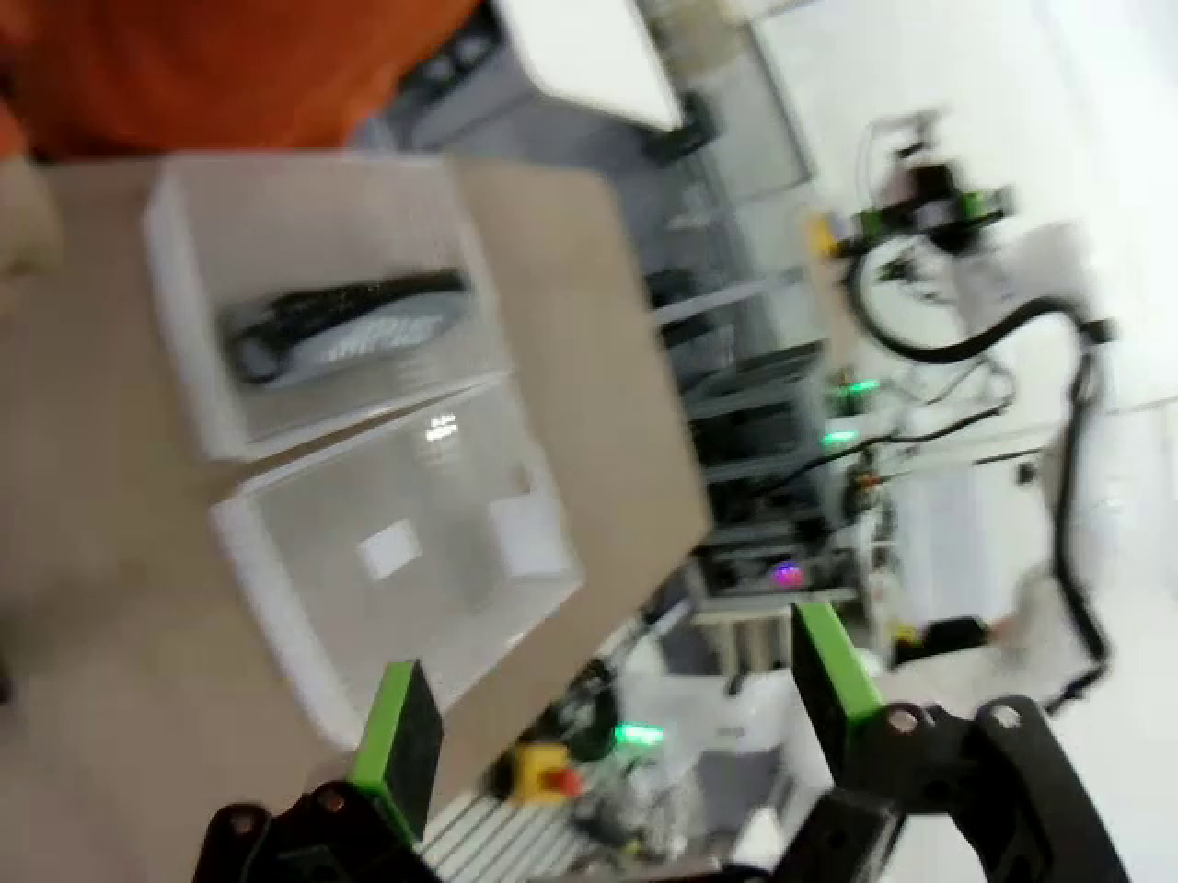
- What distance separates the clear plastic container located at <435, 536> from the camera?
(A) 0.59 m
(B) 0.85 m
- (A)
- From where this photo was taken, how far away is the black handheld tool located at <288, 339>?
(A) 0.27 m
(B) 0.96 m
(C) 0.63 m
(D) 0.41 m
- (D)
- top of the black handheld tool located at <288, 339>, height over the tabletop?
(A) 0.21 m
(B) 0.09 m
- (B)
